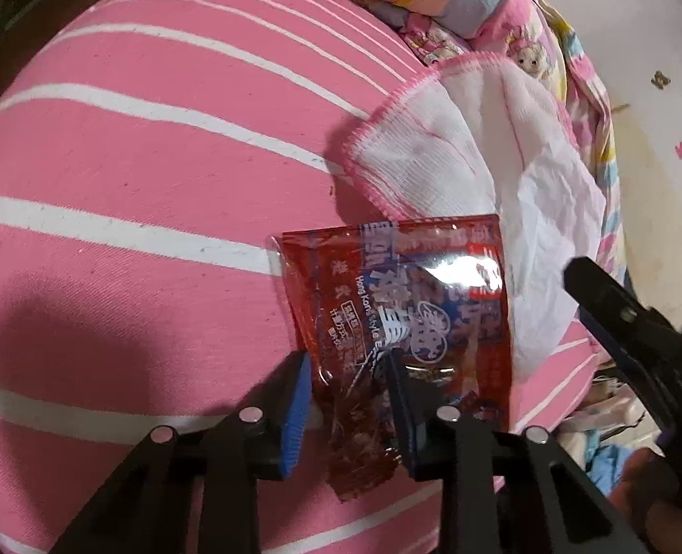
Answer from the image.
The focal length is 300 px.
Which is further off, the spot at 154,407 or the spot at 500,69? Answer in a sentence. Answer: As for the spot at 154,407 and the spot at 500,69, the farther away is the spot at 500,69.
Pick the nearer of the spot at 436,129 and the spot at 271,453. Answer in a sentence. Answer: For the spot at 436,129 versus the spot at 271,453, closer to the camera is the spot at 271,453.
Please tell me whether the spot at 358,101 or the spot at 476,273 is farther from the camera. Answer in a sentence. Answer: Of the pair the spot at 358,101 and the spot at 476,273, the one farther out is the spot at 358,101.
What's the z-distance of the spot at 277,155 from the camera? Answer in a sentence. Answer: From the viewpoint of this photo, the spot at 277,155 is 144 mm away.
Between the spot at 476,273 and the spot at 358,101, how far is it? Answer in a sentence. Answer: The spot at 358,101 and the spot at 476,273 sit about 175 mm from each other.
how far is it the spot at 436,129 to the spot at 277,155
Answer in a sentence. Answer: Measured point to point, the spot at 436,129 and the spot at 277,155 are 86 mm apart.
